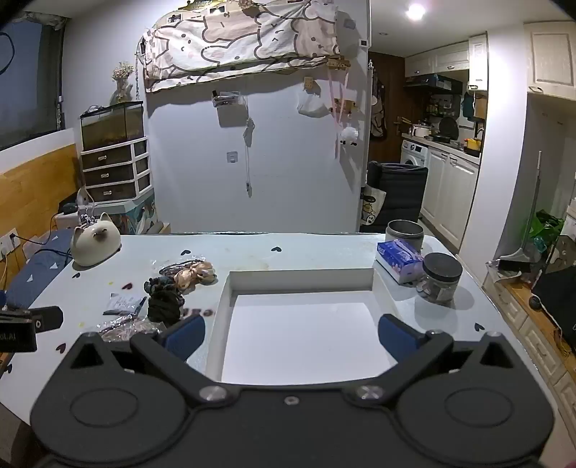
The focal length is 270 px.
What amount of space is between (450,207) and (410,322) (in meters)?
2.13

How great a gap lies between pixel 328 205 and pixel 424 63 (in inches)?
94.52

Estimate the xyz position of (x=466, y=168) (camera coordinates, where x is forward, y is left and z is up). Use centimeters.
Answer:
(183.5, -144.5, 68.2)

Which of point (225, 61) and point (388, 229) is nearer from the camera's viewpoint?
point (388, 229)

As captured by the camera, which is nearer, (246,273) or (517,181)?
(246,273)

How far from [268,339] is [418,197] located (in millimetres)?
1381

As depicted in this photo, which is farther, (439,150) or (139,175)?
(439,150)

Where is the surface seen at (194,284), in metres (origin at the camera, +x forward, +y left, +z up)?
(0.601, 0.233, -0.082)

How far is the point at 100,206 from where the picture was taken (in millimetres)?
1074

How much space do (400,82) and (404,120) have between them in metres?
0.54

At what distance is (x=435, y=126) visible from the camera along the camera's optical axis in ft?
8.96

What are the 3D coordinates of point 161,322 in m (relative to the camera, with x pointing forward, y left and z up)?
(0.450, 0.250, -0.136)

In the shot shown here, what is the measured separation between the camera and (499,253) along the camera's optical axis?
1.51m

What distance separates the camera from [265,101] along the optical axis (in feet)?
3.79

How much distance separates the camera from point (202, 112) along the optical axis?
1.17 m

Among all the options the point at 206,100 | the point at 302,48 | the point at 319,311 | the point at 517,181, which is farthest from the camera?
the point at 517,181

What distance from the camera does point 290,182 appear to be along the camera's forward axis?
1.37 meters

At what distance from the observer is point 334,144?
1.27 m

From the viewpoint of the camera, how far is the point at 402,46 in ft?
7.17

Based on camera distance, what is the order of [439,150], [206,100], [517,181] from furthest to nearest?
[439,150], [517,181], [206,100]

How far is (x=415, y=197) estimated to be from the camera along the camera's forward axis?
1.48m

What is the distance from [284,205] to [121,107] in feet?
3.33

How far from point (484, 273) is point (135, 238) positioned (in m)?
2.17
